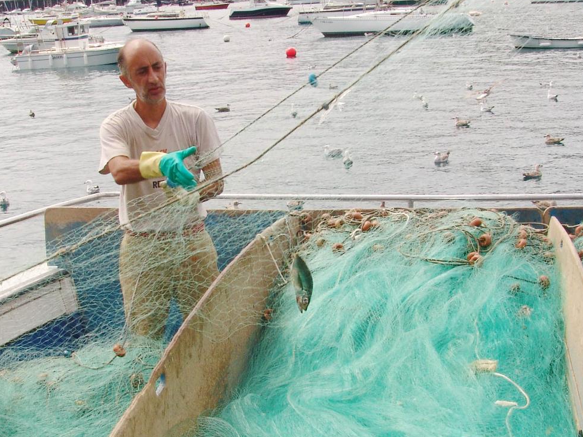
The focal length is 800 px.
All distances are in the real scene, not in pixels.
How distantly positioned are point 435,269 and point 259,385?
3.88 feet

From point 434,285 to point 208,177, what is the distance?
1310 millimetres

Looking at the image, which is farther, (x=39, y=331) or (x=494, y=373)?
(x=39, y=331)

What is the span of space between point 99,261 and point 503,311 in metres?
2.22

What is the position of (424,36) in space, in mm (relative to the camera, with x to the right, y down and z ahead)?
(726, -997, 4276)

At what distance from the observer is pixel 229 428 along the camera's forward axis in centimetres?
331

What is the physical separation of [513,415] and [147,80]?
2.18 metres

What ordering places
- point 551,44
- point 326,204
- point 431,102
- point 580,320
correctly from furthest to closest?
point 551,44, point 431,102, point 326,204, point 580,320

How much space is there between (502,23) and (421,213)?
3232 millimetres

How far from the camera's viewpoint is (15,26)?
67.9m

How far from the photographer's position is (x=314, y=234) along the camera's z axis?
5.01 metres

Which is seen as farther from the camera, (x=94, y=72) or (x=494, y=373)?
(x=94, y=72)

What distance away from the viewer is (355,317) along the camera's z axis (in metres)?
3.98

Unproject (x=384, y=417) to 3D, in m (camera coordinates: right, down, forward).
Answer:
(0.38, 0.81, 3.31)

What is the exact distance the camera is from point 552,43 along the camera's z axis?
103ft

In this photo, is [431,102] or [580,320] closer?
[580,320]

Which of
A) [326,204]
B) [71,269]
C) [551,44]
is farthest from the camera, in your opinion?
[551,44]

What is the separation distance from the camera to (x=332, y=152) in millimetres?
14516

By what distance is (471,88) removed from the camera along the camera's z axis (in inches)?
903

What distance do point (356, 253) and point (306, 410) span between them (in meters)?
1.35

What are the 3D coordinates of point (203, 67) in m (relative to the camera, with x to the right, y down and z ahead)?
(-4.05, -6.95, 36.19)

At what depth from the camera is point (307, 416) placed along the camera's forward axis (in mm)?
3318

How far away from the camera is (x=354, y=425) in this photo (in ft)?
10.6
